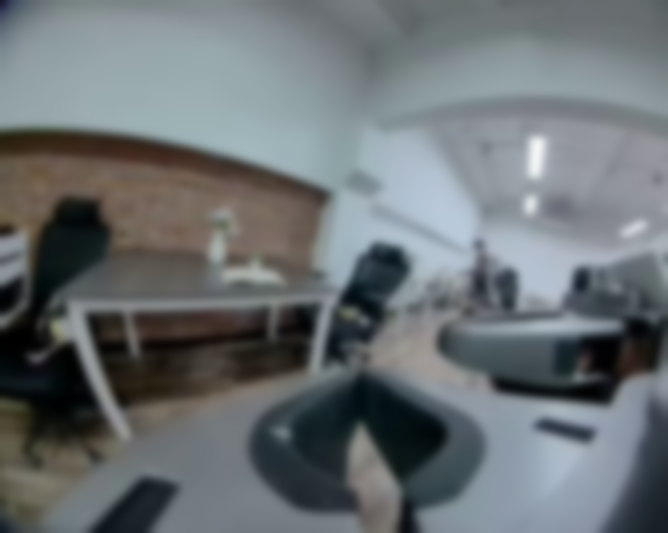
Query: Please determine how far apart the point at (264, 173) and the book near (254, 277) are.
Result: 0.95 m
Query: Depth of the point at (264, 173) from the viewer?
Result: 1.45 m
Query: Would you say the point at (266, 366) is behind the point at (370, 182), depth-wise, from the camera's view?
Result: no
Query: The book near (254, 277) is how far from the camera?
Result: 0.94 m
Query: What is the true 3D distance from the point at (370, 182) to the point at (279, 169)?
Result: 0.83 m
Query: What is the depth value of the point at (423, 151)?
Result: 2.53 m
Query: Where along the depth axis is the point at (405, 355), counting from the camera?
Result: 1.89 m
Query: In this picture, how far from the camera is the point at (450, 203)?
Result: 3.44 m
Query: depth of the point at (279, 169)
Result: 1.39 m
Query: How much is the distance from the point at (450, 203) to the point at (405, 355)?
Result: 3.17 m
